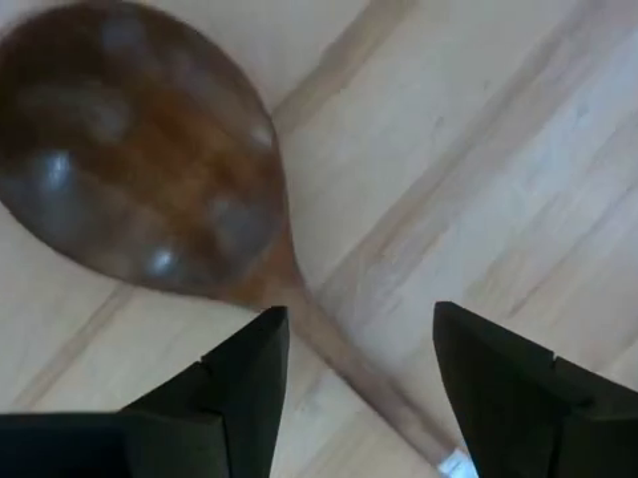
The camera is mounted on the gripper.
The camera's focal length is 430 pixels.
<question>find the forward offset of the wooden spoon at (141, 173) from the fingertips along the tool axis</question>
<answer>0.3 in</answer>
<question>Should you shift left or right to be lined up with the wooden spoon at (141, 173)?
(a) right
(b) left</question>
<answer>b</answer>
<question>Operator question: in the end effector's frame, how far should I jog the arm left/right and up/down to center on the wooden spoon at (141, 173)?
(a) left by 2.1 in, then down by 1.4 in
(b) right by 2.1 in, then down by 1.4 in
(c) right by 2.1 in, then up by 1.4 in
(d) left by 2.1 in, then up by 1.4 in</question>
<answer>d</answer>
